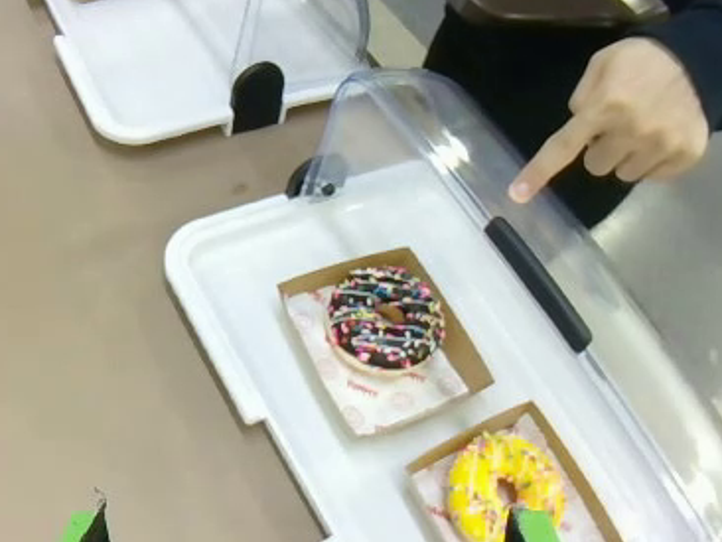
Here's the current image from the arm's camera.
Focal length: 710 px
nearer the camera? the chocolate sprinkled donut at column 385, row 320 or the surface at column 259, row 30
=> the chocolate sprinkled donut at column 385, row 320
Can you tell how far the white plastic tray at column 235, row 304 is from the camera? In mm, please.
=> 563 millimeters
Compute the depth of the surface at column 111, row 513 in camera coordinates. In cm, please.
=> 45.0 centimeters
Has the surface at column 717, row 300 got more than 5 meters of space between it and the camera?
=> no
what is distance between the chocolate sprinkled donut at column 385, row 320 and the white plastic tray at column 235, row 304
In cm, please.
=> 12.0 centimeters
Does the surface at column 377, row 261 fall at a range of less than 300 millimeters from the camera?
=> no
